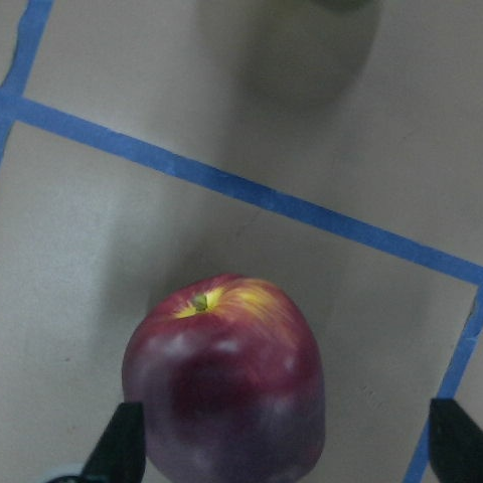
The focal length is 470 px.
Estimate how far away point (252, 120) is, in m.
0.204
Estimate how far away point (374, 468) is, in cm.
23.5
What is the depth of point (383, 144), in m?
0.215
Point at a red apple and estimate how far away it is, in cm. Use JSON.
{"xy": [222, 369], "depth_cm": 15.6}
